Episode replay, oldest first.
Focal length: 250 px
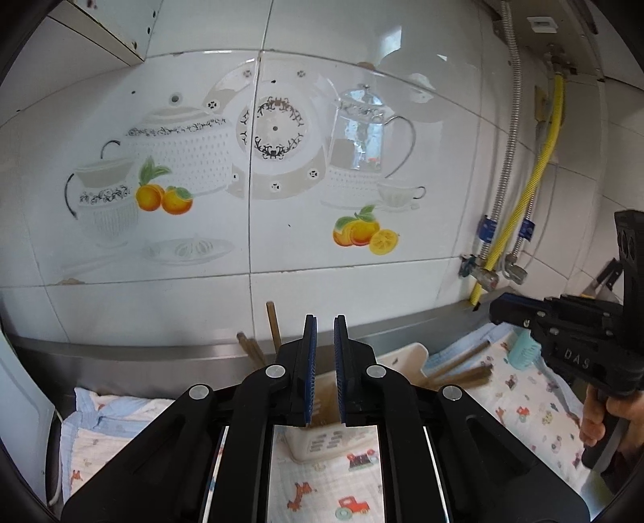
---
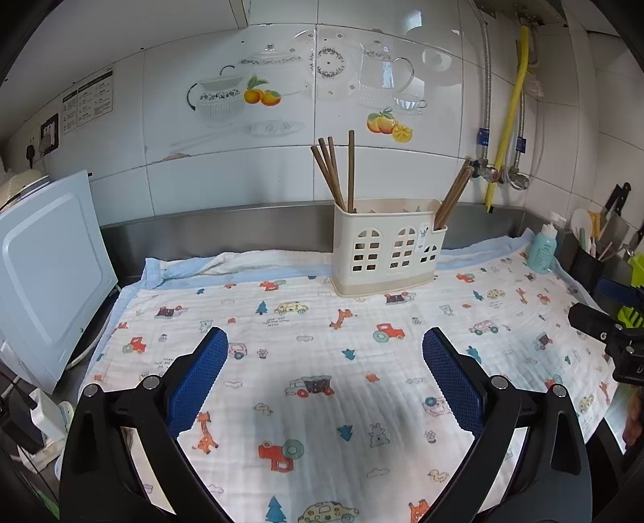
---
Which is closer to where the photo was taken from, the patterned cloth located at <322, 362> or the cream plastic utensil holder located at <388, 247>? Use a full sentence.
For the patterned cloth located at <322, 362> versus the cream plastic utensil holder located at <388, 247>, closer to the camera is the patterned cloth.
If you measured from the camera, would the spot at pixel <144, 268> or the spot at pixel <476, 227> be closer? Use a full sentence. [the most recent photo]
For the spot at pixel <144, 268> versus the spot at pixel <476, 227>, closer to the camera is the spot at pixel <144, 268>.
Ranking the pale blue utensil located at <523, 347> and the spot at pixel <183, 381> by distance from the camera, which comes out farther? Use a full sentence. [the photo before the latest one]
Of the pale blue utensil located at <523, 347> and the spot at pixel <183, 381>, the one sitting further away is the pale blue utensil located at <523, 347>.
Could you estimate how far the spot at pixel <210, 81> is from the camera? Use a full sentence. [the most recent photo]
As far as I can tell, the spot at pixel <210, 81> is 0.317m from the camera.
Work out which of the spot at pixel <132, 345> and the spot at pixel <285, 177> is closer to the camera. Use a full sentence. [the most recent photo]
From the camera's viewpoint, the closer of the spot at pixel <132, 345> and the spot at pixel <285, 177> is the spot at pixel <132, 345>.
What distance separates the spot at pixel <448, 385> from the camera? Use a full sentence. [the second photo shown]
The spot at pixel <448, 385> appears at a camera distance of 0.081m.
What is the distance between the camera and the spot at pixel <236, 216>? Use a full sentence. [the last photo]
The distance between the camera and the spot at pixel <236, 216> comes out to 0.431m.
